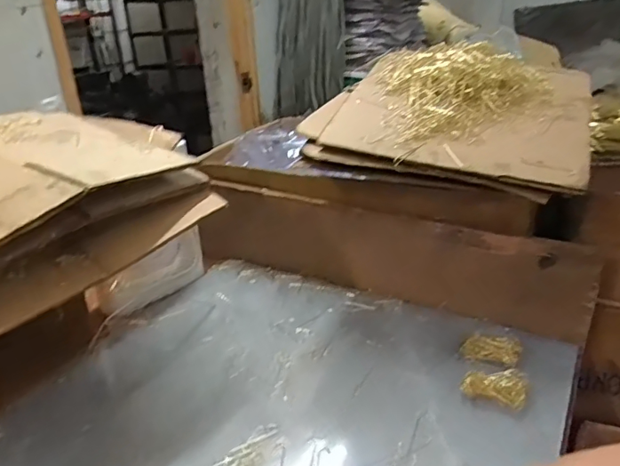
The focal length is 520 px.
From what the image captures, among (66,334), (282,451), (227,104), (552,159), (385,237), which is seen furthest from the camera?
(227,104)

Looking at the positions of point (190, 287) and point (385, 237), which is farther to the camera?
point (190, 287)

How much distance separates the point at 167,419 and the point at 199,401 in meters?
0.044

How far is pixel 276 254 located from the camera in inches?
37.80

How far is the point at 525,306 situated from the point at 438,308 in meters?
0.131

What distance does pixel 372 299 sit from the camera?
86.3cm

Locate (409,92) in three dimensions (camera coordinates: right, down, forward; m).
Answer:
(0.154, -0.216, 0.799)

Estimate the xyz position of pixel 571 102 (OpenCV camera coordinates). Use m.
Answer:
(0.390, -0.194, 0.770)

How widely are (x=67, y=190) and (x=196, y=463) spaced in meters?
0.316

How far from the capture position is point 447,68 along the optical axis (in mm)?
802

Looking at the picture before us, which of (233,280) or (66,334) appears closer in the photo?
(66,334)

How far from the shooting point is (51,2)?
1.042 metres

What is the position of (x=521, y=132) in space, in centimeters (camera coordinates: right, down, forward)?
(29.2, -13.8, 71.3)

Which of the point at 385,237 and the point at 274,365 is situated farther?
the point at 385,237

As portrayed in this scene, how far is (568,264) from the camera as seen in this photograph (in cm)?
69.5

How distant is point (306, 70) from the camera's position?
1.828 metres

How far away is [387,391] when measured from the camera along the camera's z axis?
63.0 centimetres

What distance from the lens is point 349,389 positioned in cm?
64.1

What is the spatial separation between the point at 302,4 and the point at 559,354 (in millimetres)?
1463

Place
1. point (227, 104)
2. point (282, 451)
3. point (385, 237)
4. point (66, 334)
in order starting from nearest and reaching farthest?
point (282, 451), point (66, 334), point (385, 237), point (227, 104)

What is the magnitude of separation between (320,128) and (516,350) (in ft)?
1.331

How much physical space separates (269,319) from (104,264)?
1.025ft

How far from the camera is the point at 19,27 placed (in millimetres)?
1000
